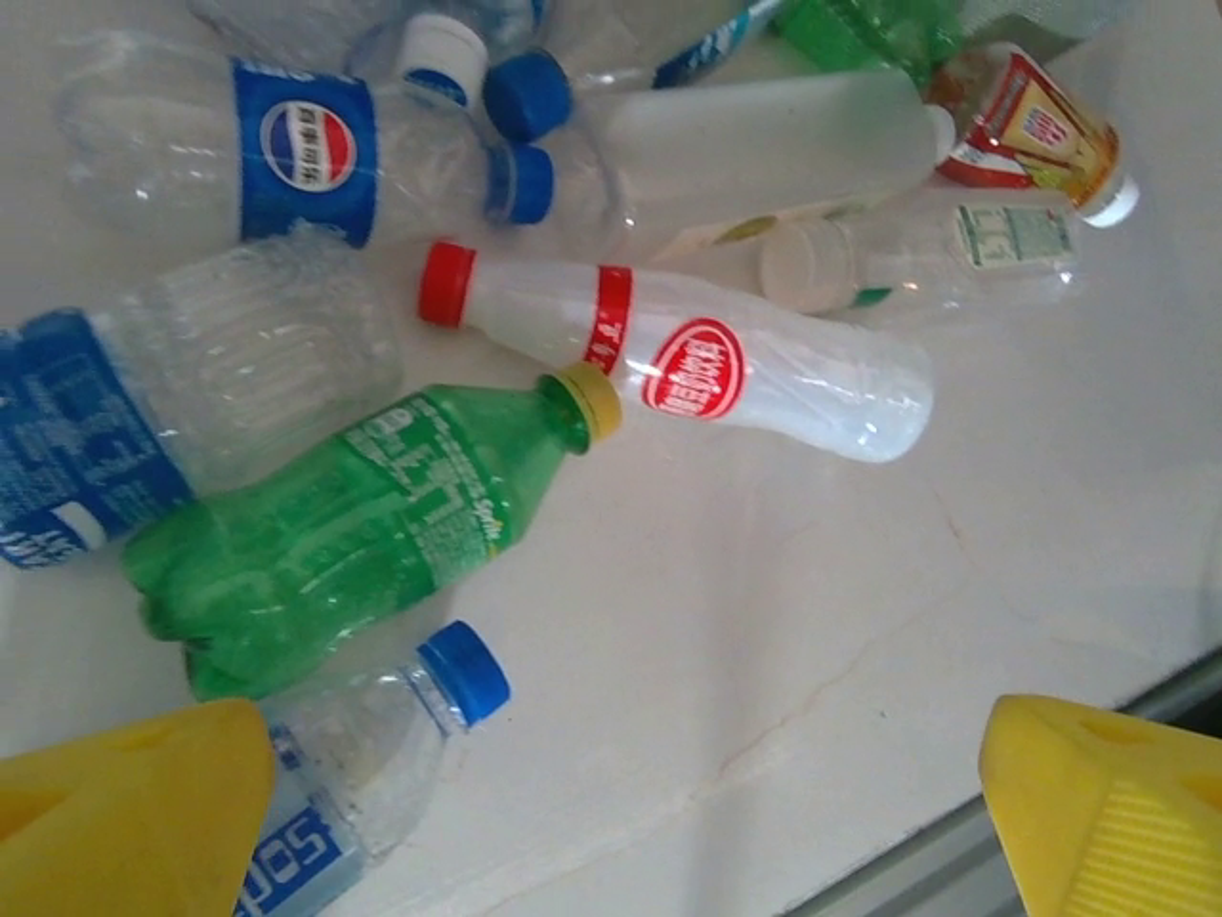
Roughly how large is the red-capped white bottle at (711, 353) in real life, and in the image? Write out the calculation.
True size ≈ 20.2 cm
Endpoints: (421, 280), (930, 408)
Apparent size = sqrt((930 - 421)^2 + (408 - 280)^2) = 525 px
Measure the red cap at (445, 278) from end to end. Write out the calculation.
True size ≈ 3.0 cm
Endpoints: (435, 324), (454, 244)
Apparent size = sqrt((454 - 435)^2 + (324 - 244)^2) = 82 px
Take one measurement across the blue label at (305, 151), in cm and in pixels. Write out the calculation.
True size ≈ 4.5 cm
Endpoints: (305, 73), (305, 220)
Apparent size = 220 - 73 = 147 px
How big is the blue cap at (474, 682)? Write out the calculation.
True size ≈ 3.1 cm
Endpoints: (437, 632), (495, 710)
Apparent size = sqrt((495 - 437)^2 + (710 - 632)^2) = 97 px
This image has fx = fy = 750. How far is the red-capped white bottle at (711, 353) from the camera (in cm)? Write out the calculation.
Depth = focal length * true size / apparent size = 750 * 20.2 / 525 = 28.9 cm
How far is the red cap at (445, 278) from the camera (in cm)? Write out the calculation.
Depth = focal length * true size / apparent size = 750 * 3.0 / 82 = 27.4 cm
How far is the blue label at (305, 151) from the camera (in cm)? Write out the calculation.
Depth = focal length * true size / apparent size = 750 * 4.5 / 147 = 23.0 cm
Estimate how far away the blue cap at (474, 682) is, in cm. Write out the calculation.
Depth = focal length * true size / apparent size = 750 * 3.1 / 97 = 24.0 cm
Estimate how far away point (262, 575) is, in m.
0.21
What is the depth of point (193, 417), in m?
0.20
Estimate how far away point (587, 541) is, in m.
0.30
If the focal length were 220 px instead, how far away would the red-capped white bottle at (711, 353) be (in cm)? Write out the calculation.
Depth = focal length * true size / apparent size = 220 * 20.2 / 525 = 8.5 cm
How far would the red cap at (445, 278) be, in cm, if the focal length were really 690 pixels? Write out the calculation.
Depth = focal length * true size / apparent size = 690 * 3.0 / 82 = 25.2 cm
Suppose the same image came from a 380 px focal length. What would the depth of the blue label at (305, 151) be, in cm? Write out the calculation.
Depth = focal length * true size / apparent size = 380 * 4.5 / 147 = 11.6 cm
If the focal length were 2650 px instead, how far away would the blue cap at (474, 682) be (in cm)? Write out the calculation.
Depth = focal length * true size / apparent size = 2650 * 3.1 / 97 = 84.7 cm
